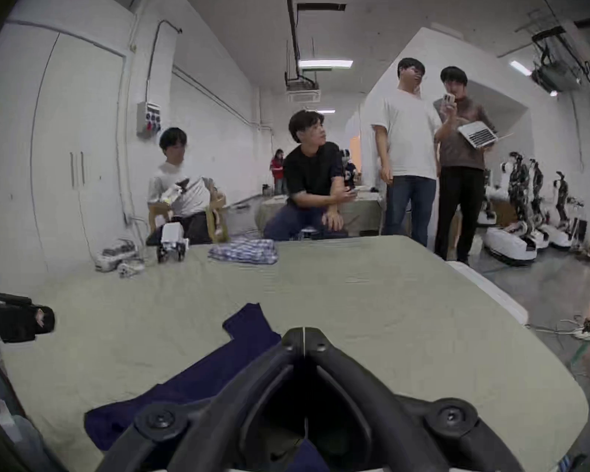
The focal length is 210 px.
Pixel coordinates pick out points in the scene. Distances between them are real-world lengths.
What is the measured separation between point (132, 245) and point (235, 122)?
6860 mm

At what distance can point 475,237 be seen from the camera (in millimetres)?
1776

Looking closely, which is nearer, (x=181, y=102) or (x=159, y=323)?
(x=159, y=323)

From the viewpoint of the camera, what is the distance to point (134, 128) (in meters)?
1.677

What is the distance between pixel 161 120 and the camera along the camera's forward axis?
213.1 cm

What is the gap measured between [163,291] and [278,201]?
2362mm

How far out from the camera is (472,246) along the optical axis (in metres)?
1.796

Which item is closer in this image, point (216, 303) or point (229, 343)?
point (229, 343)

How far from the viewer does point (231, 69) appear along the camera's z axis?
5.693 m

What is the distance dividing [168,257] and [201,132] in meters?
4.666

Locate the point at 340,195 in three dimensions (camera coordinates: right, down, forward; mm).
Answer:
(273, -247, 1251)

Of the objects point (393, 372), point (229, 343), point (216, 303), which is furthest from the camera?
point (216, 303)

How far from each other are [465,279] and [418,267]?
181 millimetres

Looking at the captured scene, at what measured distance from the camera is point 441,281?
554 mm

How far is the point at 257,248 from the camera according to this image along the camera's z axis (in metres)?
0.952

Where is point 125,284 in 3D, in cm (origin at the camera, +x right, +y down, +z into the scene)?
(-70.2, 19.6, 67.5)

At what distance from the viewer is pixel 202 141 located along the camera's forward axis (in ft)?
14.868

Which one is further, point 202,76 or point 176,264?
point 202,76

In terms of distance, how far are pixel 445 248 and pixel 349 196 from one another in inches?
39.96

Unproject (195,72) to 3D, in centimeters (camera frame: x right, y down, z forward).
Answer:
(-244.1, -393.3, 372.4)

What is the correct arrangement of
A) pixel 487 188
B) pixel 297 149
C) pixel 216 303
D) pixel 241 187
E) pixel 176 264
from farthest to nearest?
pixel 241 187 > pixel 487 188 > pixel 297 149 > pixel 176 264 > pixel 216 303

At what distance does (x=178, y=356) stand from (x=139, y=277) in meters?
0.571

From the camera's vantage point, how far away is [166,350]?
1.224ft
